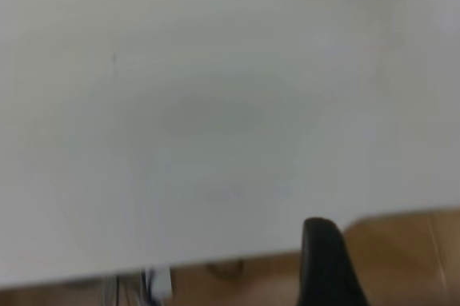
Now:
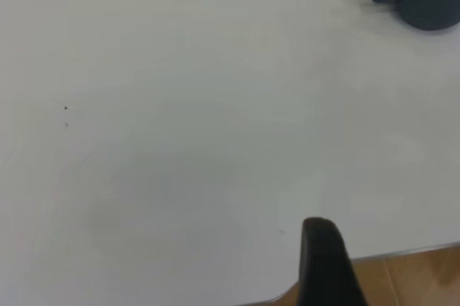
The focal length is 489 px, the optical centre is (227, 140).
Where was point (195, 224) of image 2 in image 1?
[241, 171]
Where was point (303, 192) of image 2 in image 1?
[351, 142]
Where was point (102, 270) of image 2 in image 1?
[152, 212]
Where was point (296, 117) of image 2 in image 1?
[346, 63]
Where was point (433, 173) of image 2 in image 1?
out of view
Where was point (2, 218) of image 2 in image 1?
[57, 160]
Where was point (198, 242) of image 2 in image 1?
[244, 189]
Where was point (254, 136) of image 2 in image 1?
[301, 82]
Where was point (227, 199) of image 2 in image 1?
[273, 147]
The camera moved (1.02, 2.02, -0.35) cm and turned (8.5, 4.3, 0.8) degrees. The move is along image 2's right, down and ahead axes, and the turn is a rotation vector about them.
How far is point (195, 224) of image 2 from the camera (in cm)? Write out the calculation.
Match in image 1: (241, 171)
Lens distortion: small
Corrected for the turn = (241, 171) rotated by (-8.5, -4.3, -0.8) degrees = (205, 245)
Disparity in y = 245 - 224 = 21 px
Pixels from centre = 245 - 140 = 105 px
Depth = (focal length * move down - pixels from centre * move ahead) / disparity = (489 * 2.02 - 105 * (-0.35)) / 21 = (987.78 - (-36.75)) / 21 = 1024.53 / 21 = 48.8 cm
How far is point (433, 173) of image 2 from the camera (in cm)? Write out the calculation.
Match in image 1: out of view, so can't triangulate
Depth: about 50.9 cm
